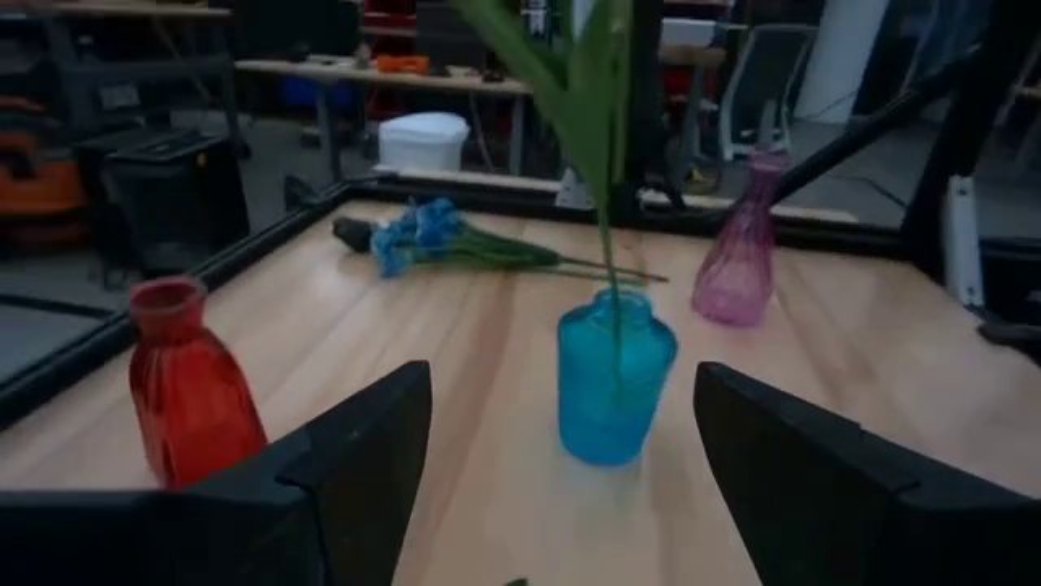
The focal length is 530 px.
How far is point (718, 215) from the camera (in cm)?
66.5
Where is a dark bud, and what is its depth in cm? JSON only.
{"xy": [352, 230], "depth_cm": 55.2}
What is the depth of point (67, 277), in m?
2.100
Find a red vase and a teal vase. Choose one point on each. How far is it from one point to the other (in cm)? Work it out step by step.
Red vase: at (189, 389), depth ≈ 25.9 cm
Teal vase: at (609, 396), depth ≈ 28.9 cm
Difference in the image plane ≈ 21.3 cm
Depth difference = 28.9 - 25.9 = 3.0 cm
Total distance = √(difference in the image plane² + depth difference²) = √(21.3² + 3.0²) = 21.5 cm
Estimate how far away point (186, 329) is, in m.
0.254
